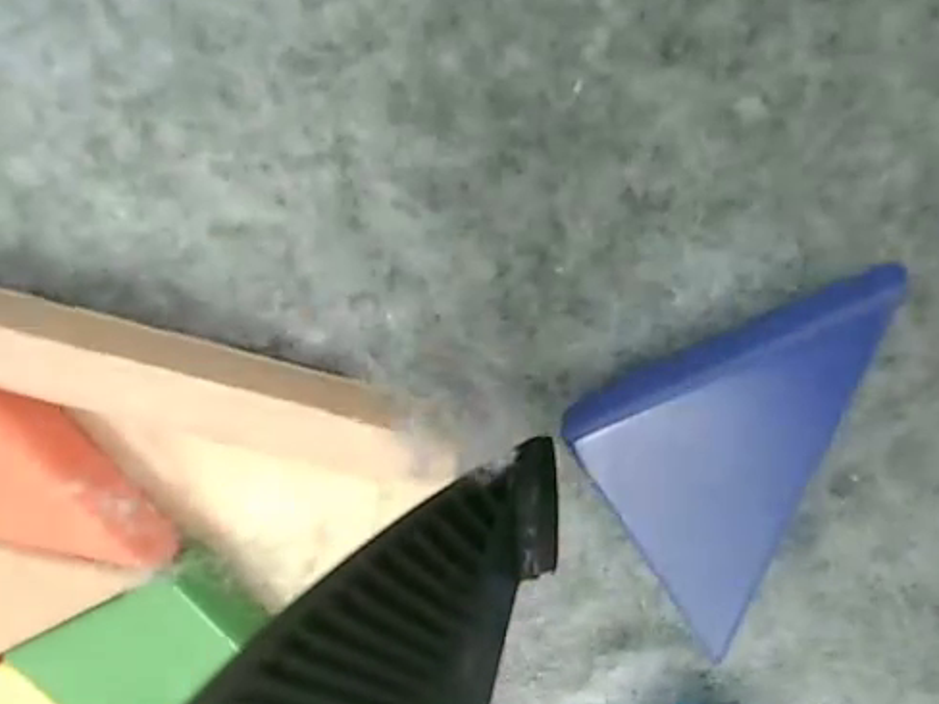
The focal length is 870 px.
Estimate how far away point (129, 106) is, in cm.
10.9
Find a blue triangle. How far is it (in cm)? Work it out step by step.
Pixel: (703, 445)
Opposite edges: (629, 373), (816, 467)
Span in pixels = √((816 - 629)² + (467 - 373)²) = 209 px
Physical span ≈ 2.9 cm
Depth = focal length × physical span / span in pixels = 870 × 2.9 / 209 = 12.1 cm
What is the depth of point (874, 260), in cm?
11.3
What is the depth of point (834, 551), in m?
0.13
